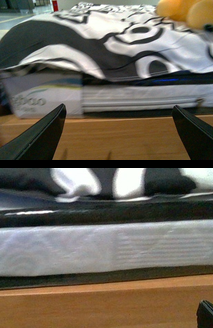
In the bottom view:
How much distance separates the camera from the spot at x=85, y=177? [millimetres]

261 millimetres.

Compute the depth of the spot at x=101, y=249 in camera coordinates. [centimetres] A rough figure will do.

27 centimetres.

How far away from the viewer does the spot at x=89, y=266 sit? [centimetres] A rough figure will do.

28 centimetres.

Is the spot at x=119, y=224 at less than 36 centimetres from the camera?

Yes.

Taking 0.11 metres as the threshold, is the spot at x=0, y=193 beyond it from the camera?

Yes.

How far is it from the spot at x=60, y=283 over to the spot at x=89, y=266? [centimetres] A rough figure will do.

3 centimetres.

